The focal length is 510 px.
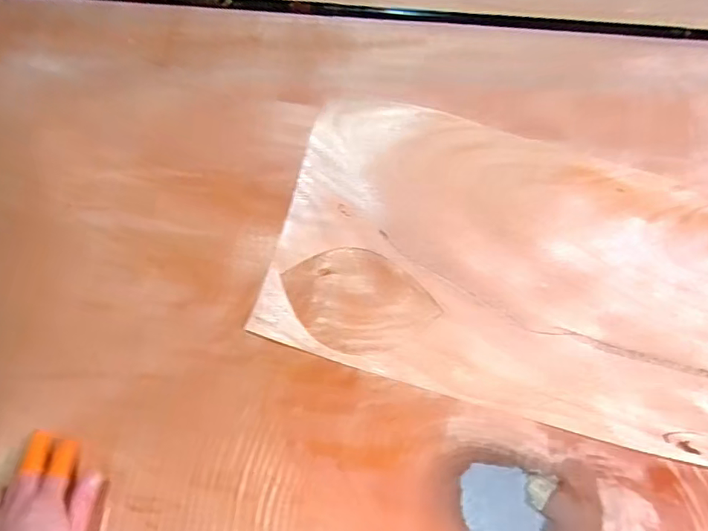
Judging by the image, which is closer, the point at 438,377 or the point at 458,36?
the point at 438,377

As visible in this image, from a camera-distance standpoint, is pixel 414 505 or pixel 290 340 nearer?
pixel 414 505

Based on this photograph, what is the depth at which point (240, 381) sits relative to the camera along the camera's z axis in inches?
22.47

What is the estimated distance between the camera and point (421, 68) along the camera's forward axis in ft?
2.465

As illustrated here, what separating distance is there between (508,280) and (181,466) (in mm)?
411

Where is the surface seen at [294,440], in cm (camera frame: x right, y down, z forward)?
(-6.3, 18.6, 54.2)

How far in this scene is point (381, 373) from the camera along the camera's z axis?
1.835 ft

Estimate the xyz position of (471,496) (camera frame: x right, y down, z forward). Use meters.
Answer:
(0.118, 0.231, 0.509)

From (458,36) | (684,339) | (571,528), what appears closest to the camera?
(571,528)

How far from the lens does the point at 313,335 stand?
0.580m

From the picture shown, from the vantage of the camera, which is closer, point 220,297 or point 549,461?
point 549,461

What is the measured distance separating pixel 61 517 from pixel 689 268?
0.689 metres

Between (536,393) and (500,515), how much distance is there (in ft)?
0.417

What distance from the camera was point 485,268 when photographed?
0.579 meters

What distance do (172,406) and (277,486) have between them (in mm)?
151

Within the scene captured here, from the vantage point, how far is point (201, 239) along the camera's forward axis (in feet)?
1.951

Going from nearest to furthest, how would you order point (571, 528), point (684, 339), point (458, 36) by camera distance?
point (571, 528), point (684, 339), point (458, 36)

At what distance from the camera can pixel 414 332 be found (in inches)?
22.37

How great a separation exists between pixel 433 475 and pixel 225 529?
0.716 feet

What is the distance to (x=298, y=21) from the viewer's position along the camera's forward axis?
78.4 cm

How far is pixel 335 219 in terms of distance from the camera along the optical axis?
592 mm

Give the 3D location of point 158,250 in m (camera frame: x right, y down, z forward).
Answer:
(-0.230, -0.017, 0.602)

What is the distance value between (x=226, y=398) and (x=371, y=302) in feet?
0.635
